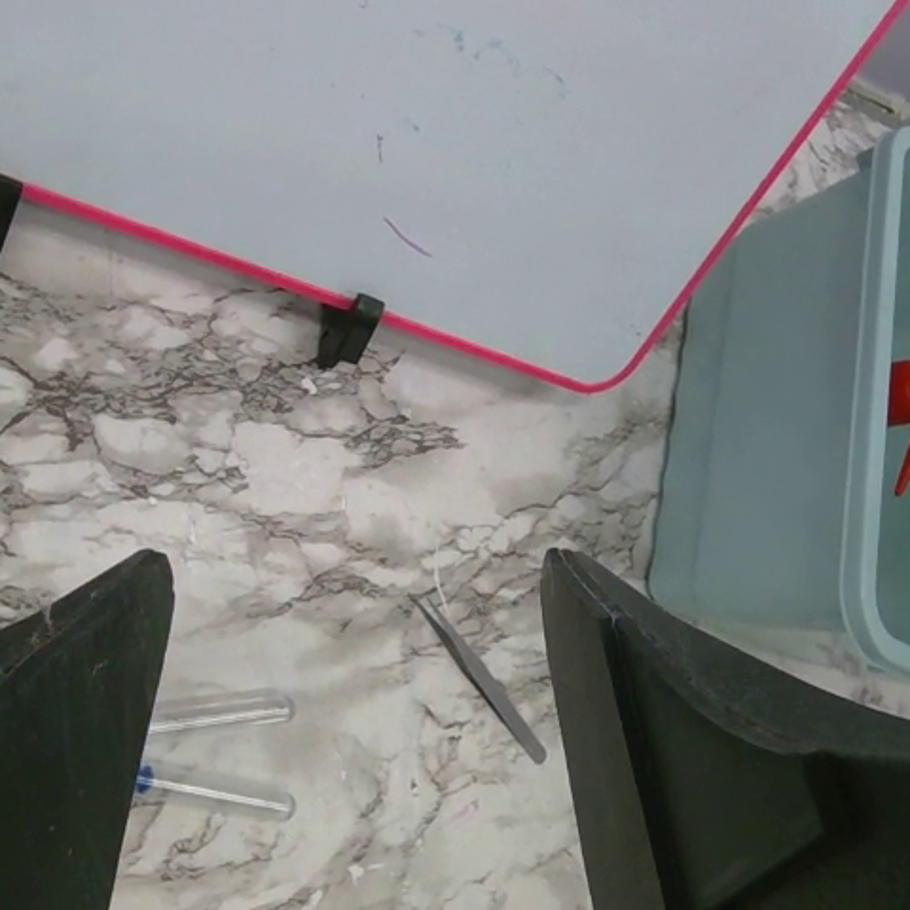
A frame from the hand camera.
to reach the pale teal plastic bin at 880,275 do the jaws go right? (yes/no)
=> Yes.
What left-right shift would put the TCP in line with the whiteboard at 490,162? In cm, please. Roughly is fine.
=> Right by 5 centimetres.
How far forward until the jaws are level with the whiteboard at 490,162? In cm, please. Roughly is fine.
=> 23 centimetres.
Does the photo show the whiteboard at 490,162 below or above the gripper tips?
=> Above.
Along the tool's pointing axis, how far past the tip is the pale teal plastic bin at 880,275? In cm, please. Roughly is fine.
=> 25 centimetres.
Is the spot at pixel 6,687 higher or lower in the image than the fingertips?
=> Lower.
